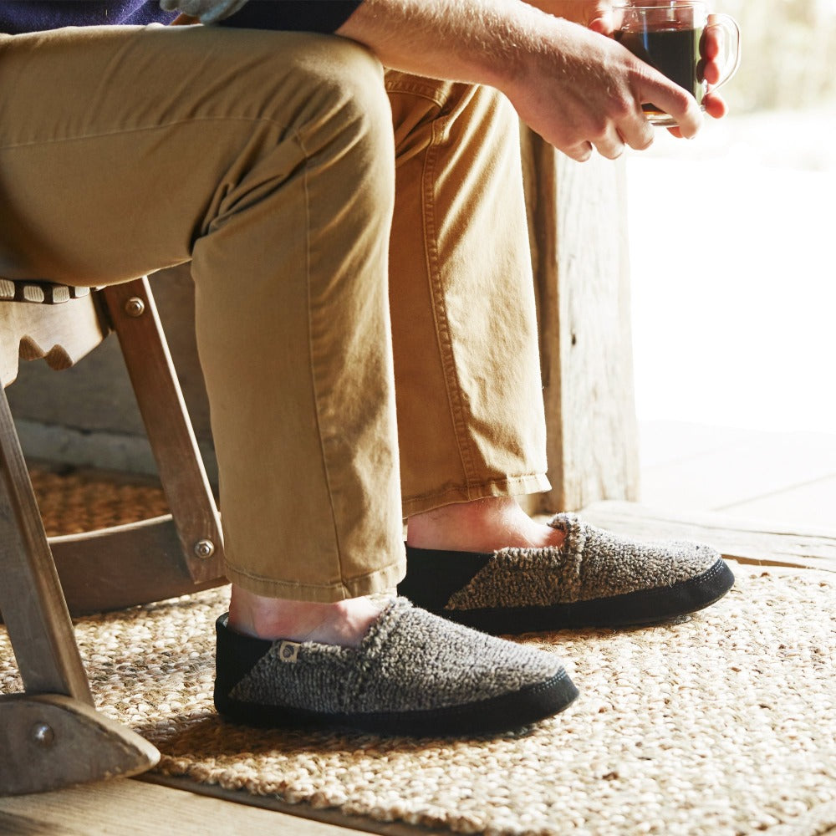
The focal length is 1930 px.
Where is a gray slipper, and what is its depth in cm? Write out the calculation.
Location: (390, 680)
Edges: (217, 675), (573, 685)
Span in pixels = √((573 - 217)² + (685 - 675)²) = 356 px
Physical span ≈ 28.6 cm
Distance from the camera = focal length · physical span / span in pixels = 1930 · 28.6 / 356 = 155.1 cm
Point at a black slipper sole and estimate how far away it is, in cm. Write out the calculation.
Location: (420, 721)
Edges: (225, 716), (573, 699)
Span in pixels = √((573 - 225)² + (716 - 699)²) = 348 px
Physical span ≈ 27.9 cm
Distance from the camera = focal length · physical span / span in pixels = 1930 · 27.9 / 348 = 154.7 cm
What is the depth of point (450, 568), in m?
1.756
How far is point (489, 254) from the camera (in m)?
1.754
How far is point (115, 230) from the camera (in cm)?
150.2
